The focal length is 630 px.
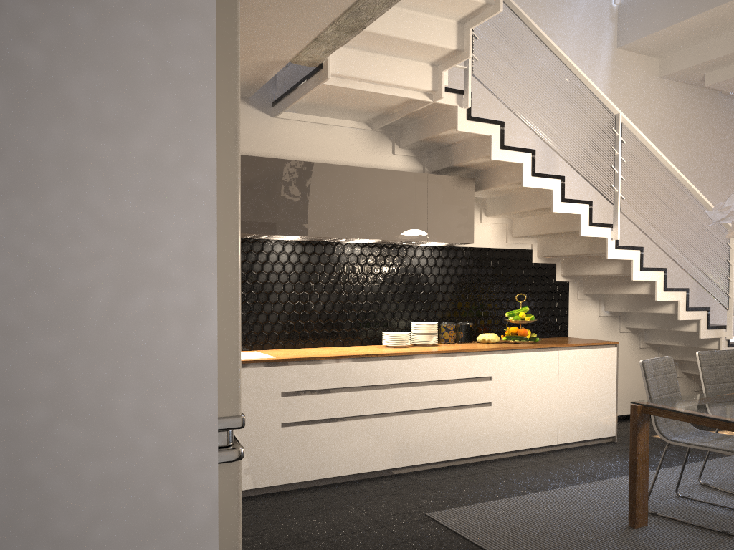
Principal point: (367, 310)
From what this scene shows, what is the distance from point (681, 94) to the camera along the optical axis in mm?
6754

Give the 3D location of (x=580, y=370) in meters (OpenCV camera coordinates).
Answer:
(1.80, 0.51, 5.37)

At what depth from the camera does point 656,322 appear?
6113 millimetres

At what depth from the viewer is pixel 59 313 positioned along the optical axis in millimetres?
437

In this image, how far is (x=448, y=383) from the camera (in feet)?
15.7

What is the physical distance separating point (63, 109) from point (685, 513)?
4.19 meters

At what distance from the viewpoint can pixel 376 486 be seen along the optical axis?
4315 millimetres

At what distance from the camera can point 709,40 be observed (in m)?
6.08

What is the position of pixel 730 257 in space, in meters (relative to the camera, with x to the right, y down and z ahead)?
(3.29, -0.47, 5.73)

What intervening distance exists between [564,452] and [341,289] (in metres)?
2.27

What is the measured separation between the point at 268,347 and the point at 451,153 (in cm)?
210

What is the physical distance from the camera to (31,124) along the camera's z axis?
425 millimetres

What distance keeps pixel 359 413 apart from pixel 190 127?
404 cm

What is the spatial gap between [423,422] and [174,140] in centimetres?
434

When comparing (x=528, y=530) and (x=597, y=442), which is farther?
(x=597, y=442)

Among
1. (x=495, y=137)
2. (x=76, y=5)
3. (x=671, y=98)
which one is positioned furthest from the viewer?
(x=671, y=98)

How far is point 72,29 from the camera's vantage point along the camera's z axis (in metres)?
0.44

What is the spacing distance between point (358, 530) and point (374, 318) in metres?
1.97

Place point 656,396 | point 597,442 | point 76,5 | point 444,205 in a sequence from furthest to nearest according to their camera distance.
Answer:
point 597,442, point 444,205, point 656,396, point 76,5

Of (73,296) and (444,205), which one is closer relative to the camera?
(73,296)

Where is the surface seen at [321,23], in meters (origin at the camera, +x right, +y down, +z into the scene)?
(-0.24, -1.49, 3.31)

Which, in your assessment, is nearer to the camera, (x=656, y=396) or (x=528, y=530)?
(x=528, y=530)

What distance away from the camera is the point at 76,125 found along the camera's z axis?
0.44 metres
